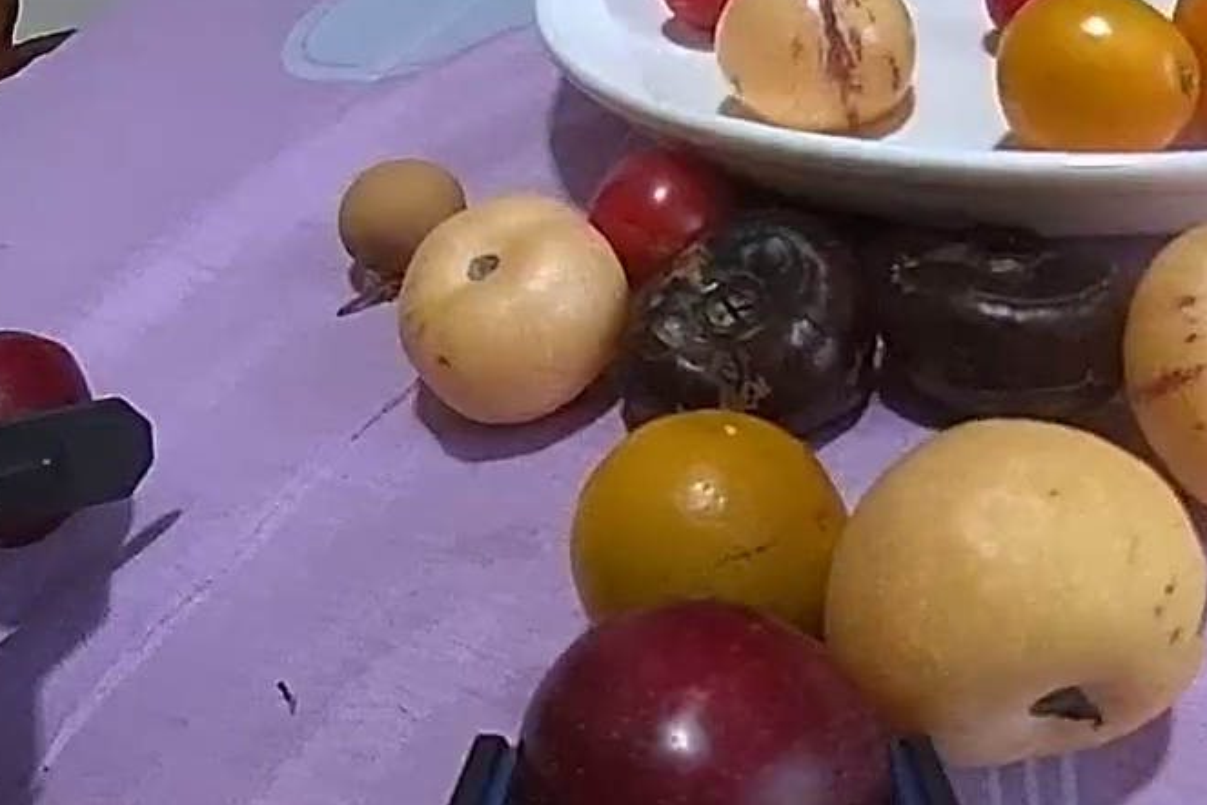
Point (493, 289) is 0.028 m above the table.
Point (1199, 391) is 0.028 m above the table.
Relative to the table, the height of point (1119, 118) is 0.029 m.
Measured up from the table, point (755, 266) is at 0.023 m.
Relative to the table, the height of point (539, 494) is 0.000 m.
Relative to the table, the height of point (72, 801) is 0.000 m.
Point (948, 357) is 0.018 m above the table.
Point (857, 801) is 0.035 m above the table.
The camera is 0.135 m above the table.
